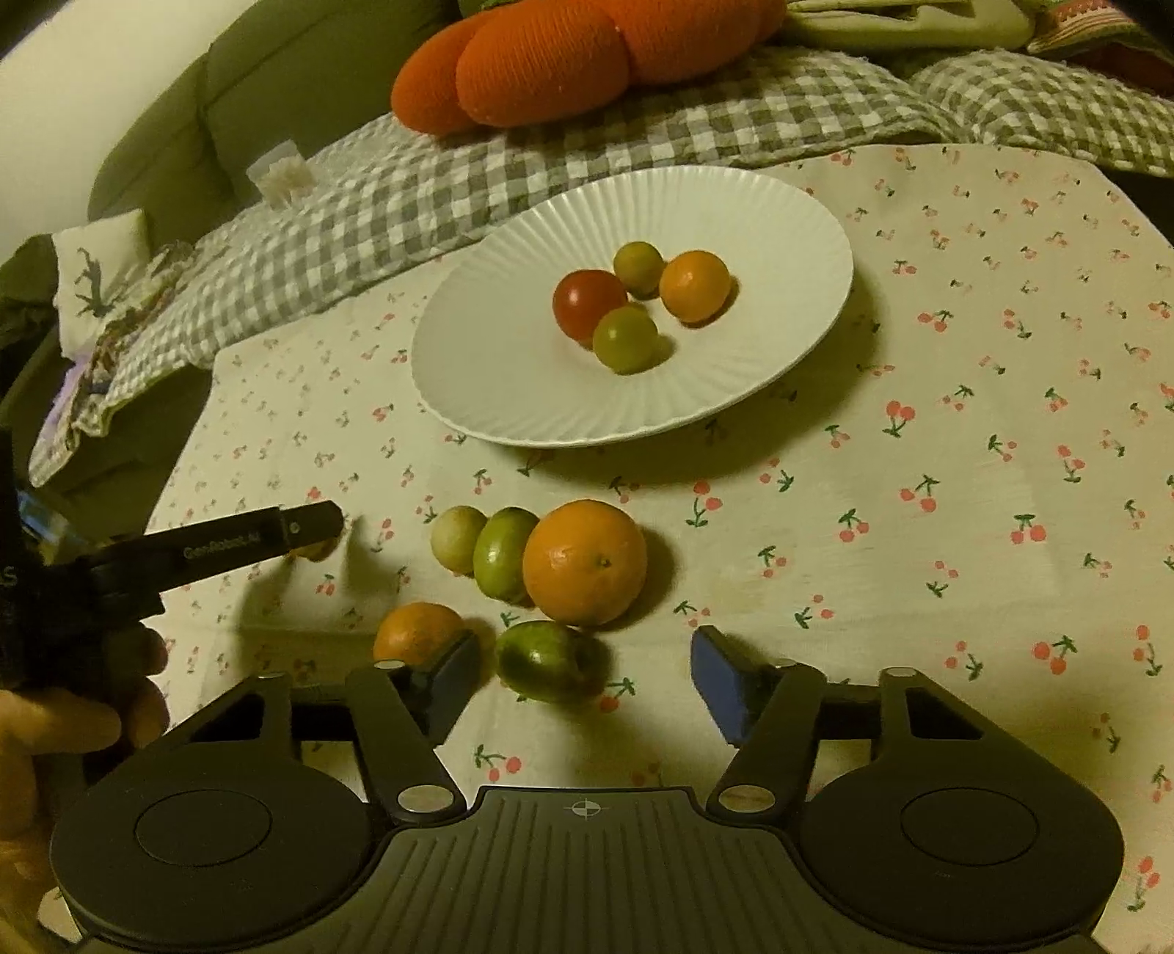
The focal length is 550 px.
**Question:** What distance separates the cherry-print cloth at pixel (952,494) from the camera (millimetres)? No need to be exact.
**Answer:** 164

**Question:** Work out how far the green fruit at pixel (499,548) is from the camera's viewpoint. Use millimetres. No need to be exact.
**Answer:** 194

**Question:** Need depth of the red tomato at pixel (585,296) from the camera. Use millimetres. No need to be exact.
**Answer:** 243

**Question:** Quick one: is the bigger orange at pixel (585,561) under 64 mm wide? Answer yes or no.
**Answer:** yes

